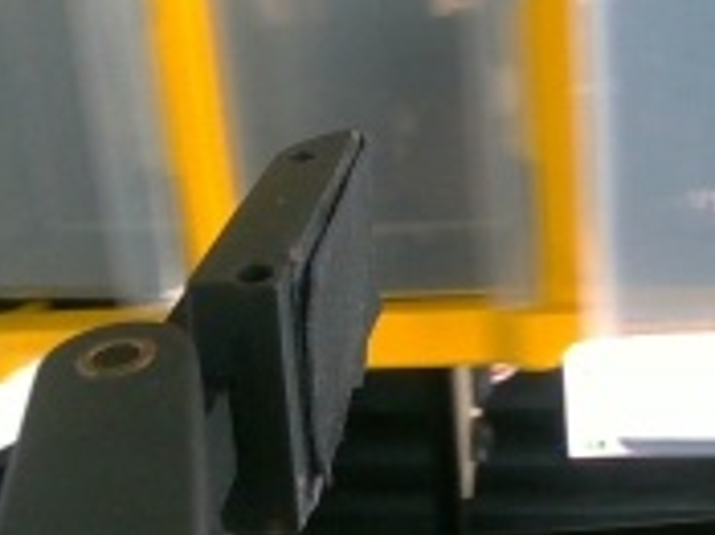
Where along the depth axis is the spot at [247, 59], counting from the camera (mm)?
235 mm

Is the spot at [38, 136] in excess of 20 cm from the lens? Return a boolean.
True

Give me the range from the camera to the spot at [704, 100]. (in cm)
21.4 cm

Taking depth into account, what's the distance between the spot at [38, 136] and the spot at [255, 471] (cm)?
19.9 cm

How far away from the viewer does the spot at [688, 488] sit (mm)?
1365 mm

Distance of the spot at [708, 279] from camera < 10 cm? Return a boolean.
False

